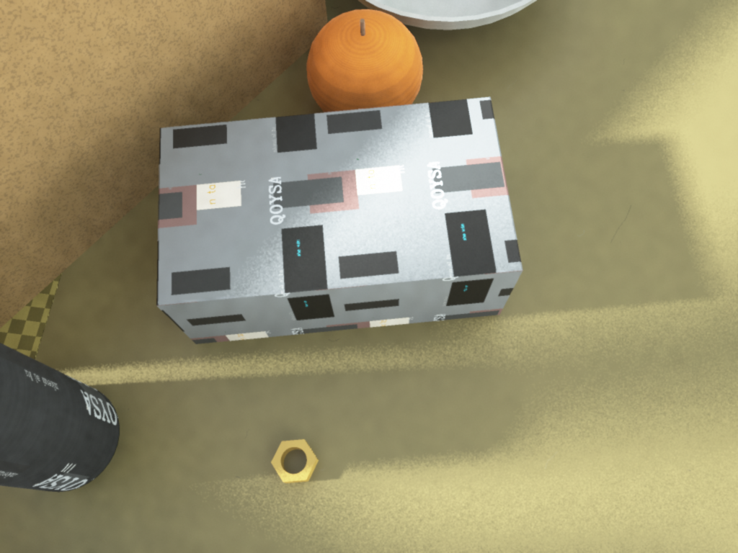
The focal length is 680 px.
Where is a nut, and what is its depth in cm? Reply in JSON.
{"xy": [282, 454], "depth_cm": 33.0}
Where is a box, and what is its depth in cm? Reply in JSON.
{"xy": [334, 221], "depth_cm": 31.0}
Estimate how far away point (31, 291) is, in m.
0.367
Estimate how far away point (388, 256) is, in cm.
30.3
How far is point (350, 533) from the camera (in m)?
0.326
